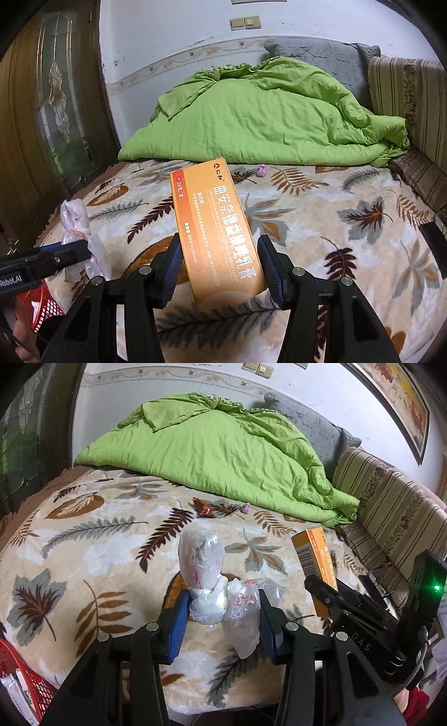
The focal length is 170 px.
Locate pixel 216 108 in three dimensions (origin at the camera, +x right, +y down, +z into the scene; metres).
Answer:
(-0.014, -0.332, 0.618)

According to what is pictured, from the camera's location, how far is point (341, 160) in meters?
0.444

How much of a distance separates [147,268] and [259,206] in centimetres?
31.2

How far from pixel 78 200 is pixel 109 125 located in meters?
1.201

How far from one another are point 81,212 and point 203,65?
0.998m

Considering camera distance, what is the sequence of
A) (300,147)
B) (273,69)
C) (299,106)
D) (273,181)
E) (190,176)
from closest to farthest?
(190,176), (273,181), (300,147), (299,106), (273,69)

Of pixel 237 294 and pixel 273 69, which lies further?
pixel 273 69

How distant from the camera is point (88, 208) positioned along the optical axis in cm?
44.2

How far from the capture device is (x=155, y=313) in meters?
0.179

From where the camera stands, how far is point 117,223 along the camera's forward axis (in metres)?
0.358

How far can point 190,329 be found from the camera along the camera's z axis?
159mm

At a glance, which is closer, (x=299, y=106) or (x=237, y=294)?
(x=237, y=294)

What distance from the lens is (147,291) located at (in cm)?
6.4

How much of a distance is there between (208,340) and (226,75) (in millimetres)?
912

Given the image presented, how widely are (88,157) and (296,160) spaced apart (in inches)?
46.61

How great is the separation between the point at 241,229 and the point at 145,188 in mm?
465

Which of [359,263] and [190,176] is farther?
[359,263]

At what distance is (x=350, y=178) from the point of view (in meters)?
0.395

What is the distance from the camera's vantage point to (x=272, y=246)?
0.101 meters

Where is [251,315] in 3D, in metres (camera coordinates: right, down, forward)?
(0.037, 0.147, 0.166)

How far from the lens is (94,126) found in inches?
34.58

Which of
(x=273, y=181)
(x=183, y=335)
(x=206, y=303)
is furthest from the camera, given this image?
(x=273, y=181)

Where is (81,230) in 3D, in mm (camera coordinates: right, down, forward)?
(-142, 39, 130)
